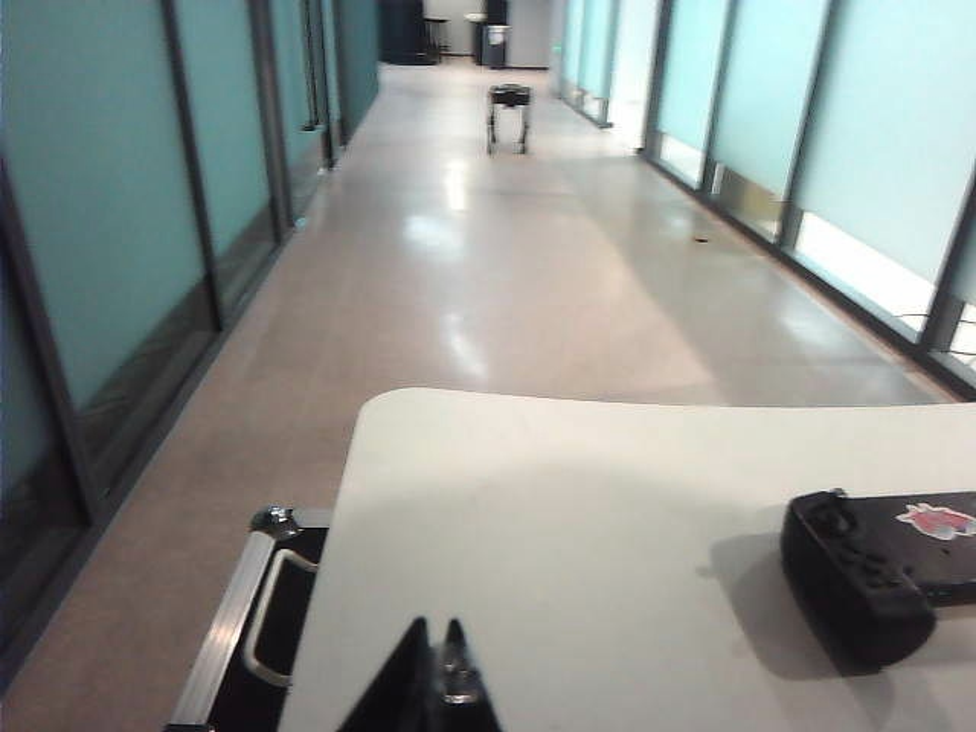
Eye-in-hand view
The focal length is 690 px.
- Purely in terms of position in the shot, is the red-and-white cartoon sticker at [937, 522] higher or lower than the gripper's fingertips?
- higher
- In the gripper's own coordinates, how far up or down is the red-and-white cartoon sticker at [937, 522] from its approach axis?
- 21.8 cm down
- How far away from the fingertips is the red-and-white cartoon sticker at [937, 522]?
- 44.9 cm
